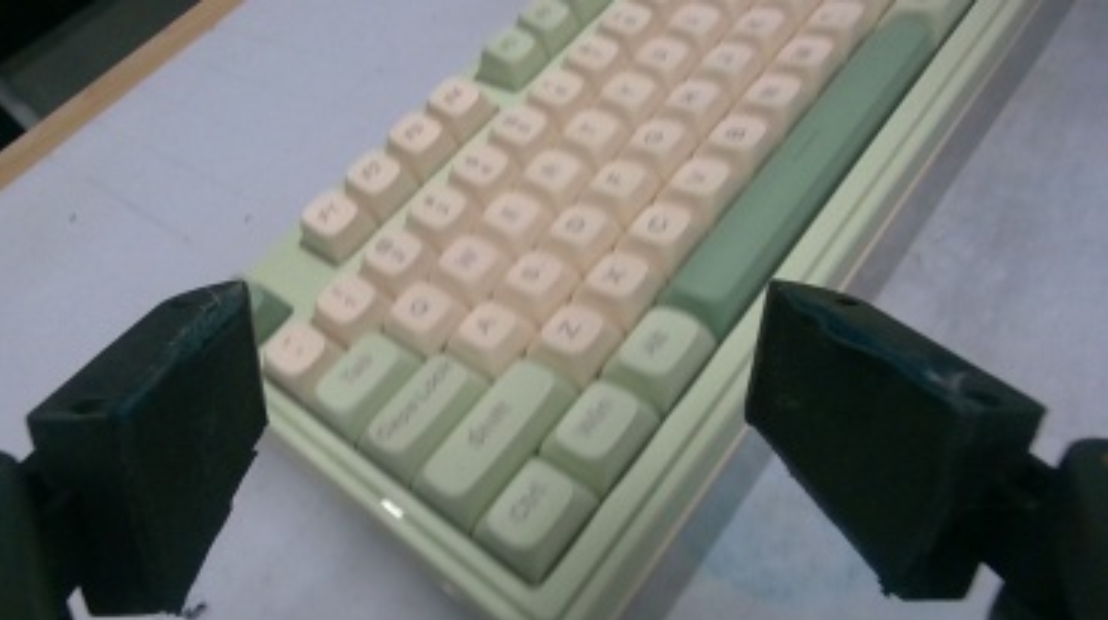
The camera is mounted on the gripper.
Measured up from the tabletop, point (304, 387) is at 0.030 m.
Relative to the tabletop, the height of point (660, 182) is 0.026 m.
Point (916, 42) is 0.028 m above the tabletop.
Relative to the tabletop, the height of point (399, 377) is 0.028 m.
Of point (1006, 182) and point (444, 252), point (1006, 182) is lower.
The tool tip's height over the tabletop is 0.071 m.
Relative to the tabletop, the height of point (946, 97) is 0.020 m.
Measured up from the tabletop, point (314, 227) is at 0.038 m.
